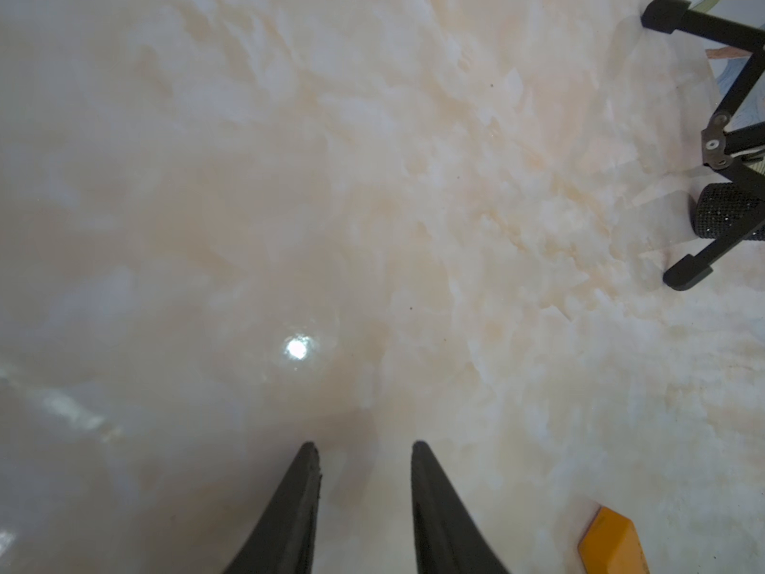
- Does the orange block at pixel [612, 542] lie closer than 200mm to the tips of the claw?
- Yes
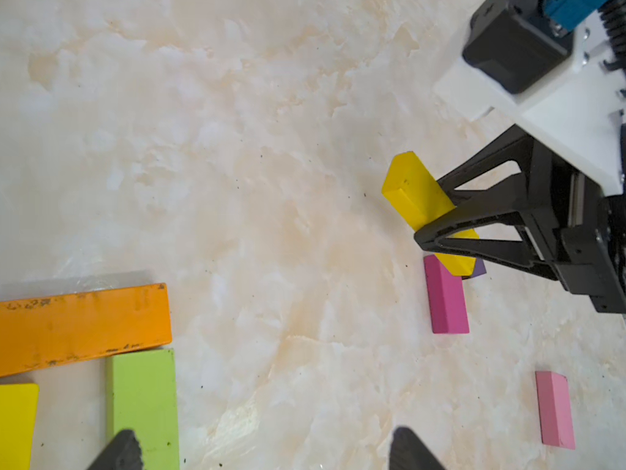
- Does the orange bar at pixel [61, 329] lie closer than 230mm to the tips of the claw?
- Yes
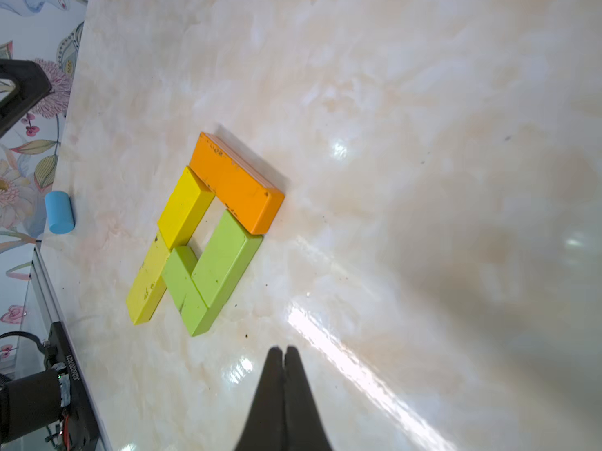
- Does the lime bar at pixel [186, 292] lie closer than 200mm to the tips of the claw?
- Yes
